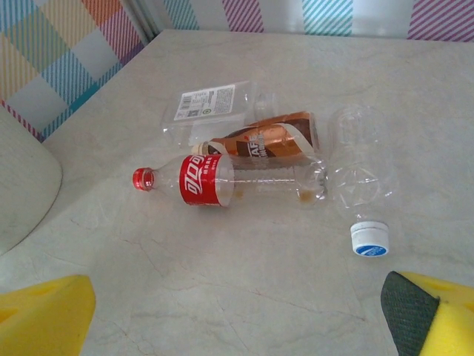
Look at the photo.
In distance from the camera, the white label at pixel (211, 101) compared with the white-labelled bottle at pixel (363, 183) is farther.
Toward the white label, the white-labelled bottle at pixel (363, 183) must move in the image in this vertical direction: up.
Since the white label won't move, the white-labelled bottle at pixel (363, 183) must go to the left in the image to meet it.
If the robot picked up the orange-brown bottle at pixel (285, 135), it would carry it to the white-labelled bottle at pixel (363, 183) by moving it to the right in the frame.
